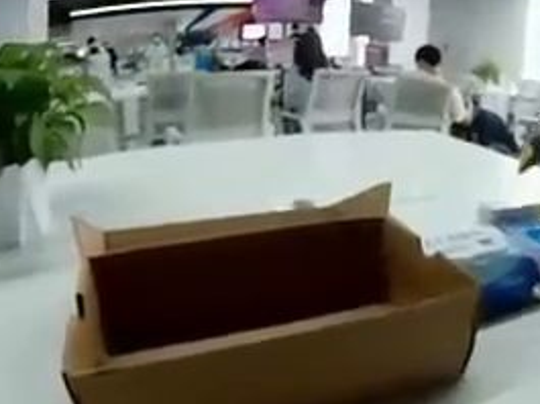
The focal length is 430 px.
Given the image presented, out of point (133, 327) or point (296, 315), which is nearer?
point (133, 327)

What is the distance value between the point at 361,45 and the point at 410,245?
13.028ft

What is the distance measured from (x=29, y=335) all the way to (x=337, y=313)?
1.069 ft

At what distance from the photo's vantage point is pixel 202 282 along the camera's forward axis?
0.38 m

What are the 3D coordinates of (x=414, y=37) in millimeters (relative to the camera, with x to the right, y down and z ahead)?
(2166, -2657, 6242)

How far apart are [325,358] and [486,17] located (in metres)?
6.75

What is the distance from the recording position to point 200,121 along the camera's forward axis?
2.21 metres

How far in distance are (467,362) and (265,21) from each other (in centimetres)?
350.1

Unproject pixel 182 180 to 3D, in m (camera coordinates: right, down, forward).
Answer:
(-0.178, -0.046, 0.867)

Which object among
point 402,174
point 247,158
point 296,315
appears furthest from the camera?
point 247,158

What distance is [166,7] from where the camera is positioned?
6.54 metres

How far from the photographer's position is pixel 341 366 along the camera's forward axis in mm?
264

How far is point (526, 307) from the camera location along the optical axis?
1.309ft

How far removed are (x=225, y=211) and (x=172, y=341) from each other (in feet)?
1.09

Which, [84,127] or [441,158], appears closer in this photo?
[84,127]

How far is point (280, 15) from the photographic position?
3.40 metres

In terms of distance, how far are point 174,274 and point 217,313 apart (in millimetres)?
55

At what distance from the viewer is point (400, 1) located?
19.759ft

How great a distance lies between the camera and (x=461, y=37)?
596.3 cm

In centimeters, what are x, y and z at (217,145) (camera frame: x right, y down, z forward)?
(-14.4, -15.1, 115.4)

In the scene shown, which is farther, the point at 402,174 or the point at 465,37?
the point at 465,37

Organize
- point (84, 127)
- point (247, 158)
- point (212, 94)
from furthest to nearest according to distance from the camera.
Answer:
point (212, 94) → point (247, 158) → point (84, 127)

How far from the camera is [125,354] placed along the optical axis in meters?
0.36
